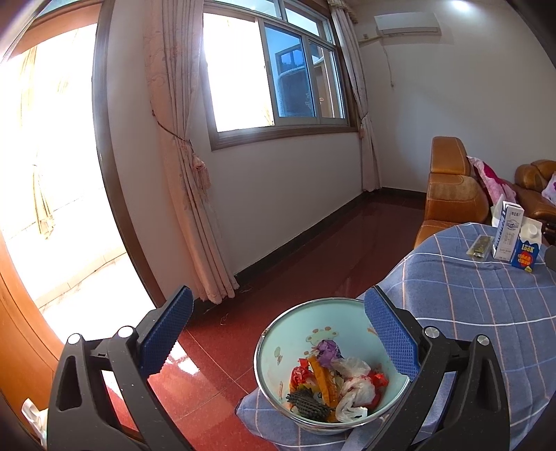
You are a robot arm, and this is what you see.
Prompt: Check whether pixel (265, 87) lies at a greater depth than pixel (192, 92). Yes or no?
Response: yes

Prompt: Check whether pixel (192, 330) lies at a greater depth than pixel (257, 303). Yes or no?
Response: no

Prompt: Check whether pixel (260, 304) lies at a greater depth than pixel (236, 334). Yes or no?
Response: yes

Prompt: Estimate, in the real 3D scene, the distance from pixel (249, 69) to pixel (192, 92). Measure in inches.
Response: approximately 24.7 in

Prompt: Compute the depth of pixel (249, 69) in camera coordinates. Measure in inches.
Response: approximately 45.2 in

Prompt: Give the 3D distance separating pixel (257, 303) and pixel (236, 334). Measure in inches.
Response: approximately 10.1 in

